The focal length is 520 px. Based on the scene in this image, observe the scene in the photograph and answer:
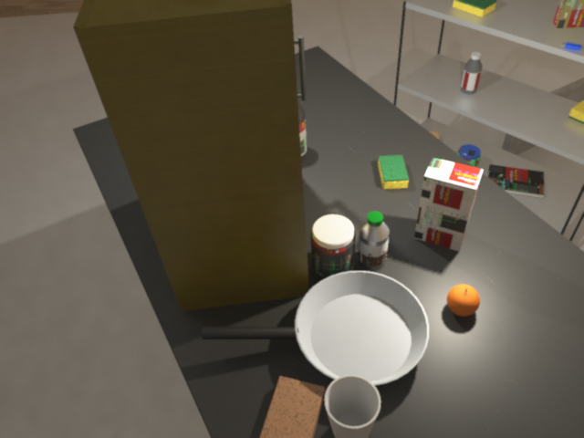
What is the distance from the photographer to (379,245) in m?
1.018

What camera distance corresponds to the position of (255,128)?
2.424 ft

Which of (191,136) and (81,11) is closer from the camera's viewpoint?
(81,11)

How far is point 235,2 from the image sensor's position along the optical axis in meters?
0.633

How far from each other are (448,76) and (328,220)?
1.145 metres

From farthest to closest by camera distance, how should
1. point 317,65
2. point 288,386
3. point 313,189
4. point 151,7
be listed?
1. point 317,65
2. point 313,189
3. point 288,386
4. point 151,7

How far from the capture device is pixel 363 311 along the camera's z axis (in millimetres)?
1005

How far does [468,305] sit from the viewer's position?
952mm

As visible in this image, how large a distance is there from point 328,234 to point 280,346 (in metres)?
0.228

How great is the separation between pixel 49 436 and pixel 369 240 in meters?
1.347

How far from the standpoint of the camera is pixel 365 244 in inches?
40.35

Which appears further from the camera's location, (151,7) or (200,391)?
(200,391)

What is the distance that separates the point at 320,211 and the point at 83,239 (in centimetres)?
148.7

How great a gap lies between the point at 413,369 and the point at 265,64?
585 millimetres

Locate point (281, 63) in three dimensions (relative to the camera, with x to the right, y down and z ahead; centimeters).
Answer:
(-1.4, -20.1, 67.1)

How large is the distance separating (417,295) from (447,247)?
0.473 ft

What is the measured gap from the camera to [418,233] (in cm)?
111.4

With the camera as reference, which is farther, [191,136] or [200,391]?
[200,391]

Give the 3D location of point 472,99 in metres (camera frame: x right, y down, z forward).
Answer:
(0.626, -0.417, 1.803)

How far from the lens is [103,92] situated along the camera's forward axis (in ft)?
2.209

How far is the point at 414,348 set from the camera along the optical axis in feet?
3.052

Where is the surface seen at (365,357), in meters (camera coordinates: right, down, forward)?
(0.133, 0.250, 0.938)

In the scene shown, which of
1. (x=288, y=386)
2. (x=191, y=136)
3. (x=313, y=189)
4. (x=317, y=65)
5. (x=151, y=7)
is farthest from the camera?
(x=317, y=65)
